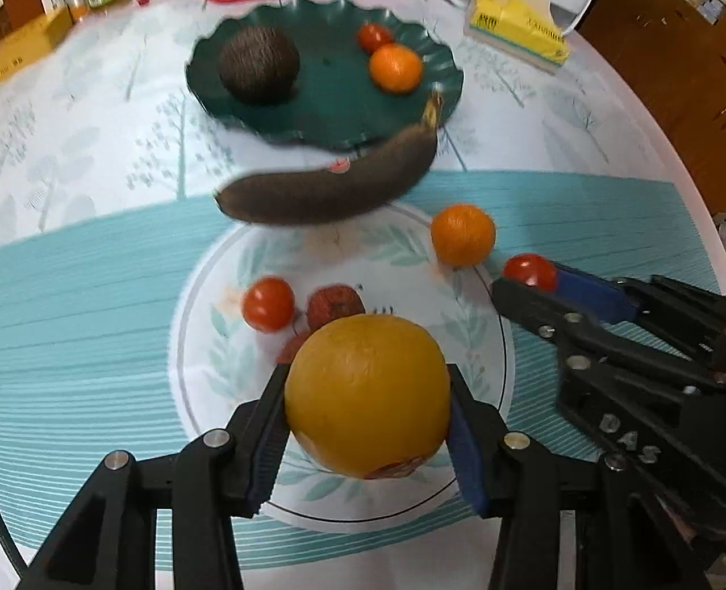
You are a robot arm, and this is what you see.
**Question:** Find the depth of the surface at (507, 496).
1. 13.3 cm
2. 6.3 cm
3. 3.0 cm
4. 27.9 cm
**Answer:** 2.

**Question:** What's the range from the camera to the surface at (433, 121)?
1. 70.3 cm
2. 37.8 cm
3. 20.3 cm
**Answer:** 3.

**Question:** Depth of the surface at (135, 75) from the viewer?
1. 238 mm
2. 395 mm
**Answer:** 1.

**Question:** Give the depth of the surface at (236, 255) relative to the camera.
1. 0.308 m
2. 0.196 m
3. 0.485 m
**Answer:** 2.

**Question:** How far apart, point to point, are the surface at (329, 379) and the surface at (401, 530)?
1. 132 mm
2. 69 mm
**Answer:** 1.

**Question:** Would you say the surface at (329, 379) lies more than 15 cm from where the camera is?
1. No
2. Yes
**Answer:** 1.

